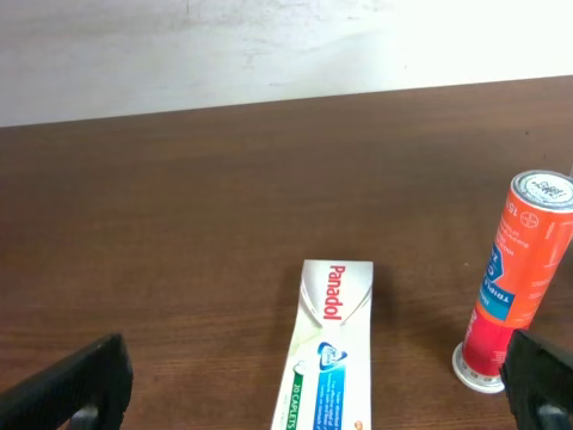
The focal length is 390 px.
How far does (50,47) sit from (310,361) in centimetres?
58.2

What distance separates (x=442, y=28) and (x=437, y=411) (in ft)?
1.627

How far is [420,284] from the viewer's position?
0.936ft

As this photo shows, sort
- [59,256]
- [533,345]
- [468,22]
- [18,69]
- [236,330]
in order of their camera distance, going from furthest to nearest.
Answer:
1. [18,69]
2. [468,22]
3. [59,256]
4. [236,330]
5. [533,345]

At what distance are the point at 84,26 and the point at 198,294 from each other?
0.446 metres

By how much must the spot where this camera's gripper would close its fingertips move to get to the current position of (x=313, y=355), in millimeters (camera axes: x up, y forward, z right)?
(-47, 127, 8)

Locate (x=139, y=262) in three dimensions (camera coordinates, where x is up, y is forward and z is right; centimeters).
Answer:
(-4.1, 35.2, -12.8)

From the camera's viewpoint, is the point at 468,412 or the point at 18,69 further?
the point at 18,69

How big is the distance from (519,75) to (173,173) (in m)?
0.512

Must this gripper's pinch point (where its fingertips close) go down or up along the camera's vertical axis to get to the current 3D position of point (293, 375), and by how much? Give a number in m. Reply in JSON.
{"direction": "down", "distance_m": 0.056}

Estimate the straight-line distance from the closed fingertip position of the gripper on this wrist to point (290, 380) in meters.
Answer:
0.133

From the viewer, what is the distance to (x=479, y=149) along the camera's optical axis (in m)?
0.416

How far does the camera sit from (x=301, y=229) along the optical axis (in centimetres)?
35.4

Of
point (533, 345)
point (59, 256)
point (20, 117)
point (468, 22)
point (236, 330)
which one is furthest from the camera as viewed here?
point (20, 117)

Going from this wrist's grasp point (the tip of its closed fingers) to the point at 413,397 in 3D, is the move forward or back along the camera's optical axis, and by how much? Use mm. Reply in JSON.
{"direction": "forward", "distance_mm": 127}

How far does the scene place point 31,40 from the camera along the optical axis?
56.4 cm

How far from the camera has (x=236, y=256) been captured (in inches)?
13.34

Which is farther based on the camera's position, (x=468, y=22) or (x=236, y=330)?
(x=468, y=22)

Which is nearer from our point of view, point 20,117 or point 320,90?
point 320,90

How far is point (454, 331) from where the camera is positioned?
0.251 metres

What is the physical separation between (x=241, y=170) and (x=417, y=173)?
19.5cm

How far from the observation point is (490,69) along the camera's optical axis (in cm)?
54.5

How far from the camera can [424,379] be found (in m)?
0.229

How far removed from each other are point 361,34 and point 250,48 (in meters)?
0.157

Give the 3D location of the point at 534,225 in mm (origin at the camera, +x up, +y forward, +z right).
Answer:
(-4, 141, 95)

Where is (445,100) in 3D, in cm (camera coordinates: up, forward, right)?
(16.0, 52.4, 22.3)

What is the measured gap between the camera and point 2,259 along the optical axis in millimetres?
380
